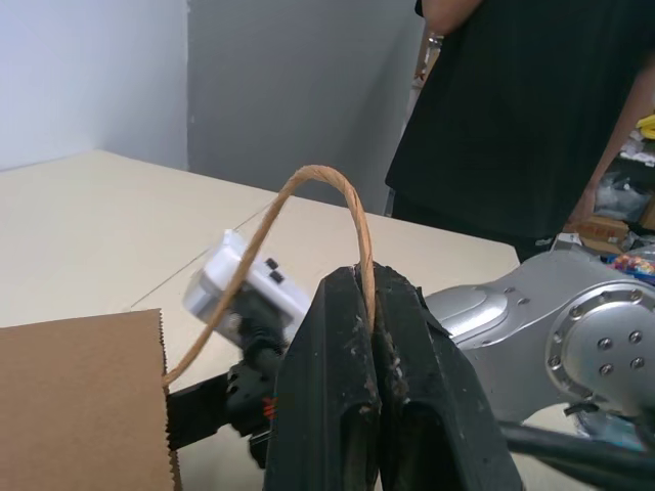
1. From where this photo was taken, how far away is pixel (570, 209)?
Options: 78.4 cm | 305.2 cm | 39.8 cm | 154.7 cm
78.4 cm
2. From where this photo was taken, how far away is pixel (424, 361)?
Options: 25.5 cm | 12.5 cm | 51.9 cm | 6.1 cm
6.1 cm
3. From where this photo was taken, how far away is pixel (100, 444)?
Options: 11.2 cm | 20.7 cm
11.2 cm
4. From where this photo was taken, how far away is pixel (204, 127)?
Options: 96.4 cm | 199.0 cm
96.4 cm
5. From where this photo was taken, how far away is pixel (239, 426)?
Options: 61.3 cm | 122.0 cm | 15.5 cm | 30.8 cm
15.5 cm
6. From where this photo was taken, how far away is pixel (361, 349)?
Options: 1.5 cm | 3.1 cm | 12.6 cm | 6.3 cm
6.3 cm
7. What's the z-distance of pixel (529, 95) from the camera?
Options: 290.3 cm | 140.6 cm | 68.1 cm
68.1 cm
